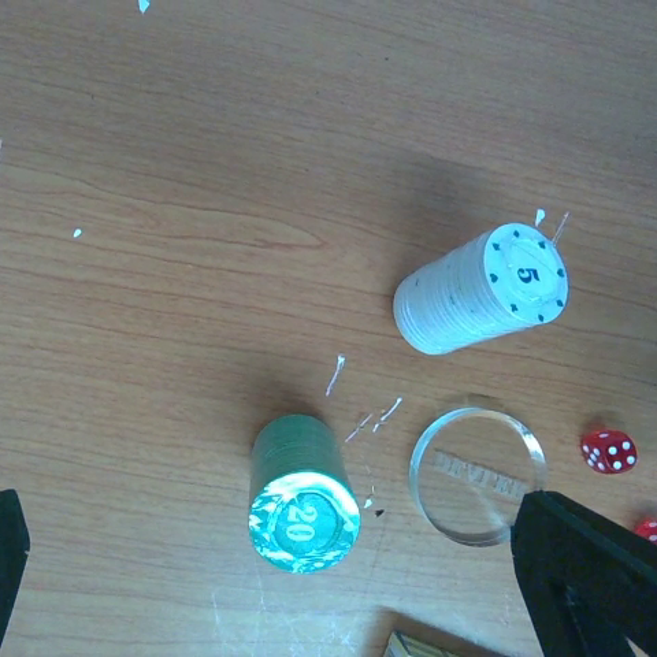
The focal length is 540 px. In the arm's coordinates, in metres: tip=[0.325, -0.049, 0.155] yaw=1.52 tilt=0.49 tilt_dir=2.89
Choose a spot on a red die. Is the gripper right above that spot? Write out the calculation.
Red die: pixel (607, 451)
Going straight down, the gripper lands at: (236, 423)
Gap right in the image ≈ 0.164 m
Gap up in the image ≈ -0.014 m
Image right, in the arm's axes = (cos(yaw), sin(yaw)) = (cos(1.52), sin(1.52)) = (0.051, 0.999)
Image up, in the arm's axes = (-sin(yaw), cos(yaw)) = (-0.999, 0.051)
Move = gap right · image right + gap up · image up = 0.164 · (0.051, 0.999) + (-0.014) · (-0.999, 0.051) = (0.022, 0.163) m
New position = tip + move = (0.325, -0.049) + (0.022, 0.163) = (0.347, 0.114) m
Distance to move = √(0.022² + 0.163²) = 0.164 m
Lined up (within 0.02 m)? 0.164 ≥ 0.02, so no
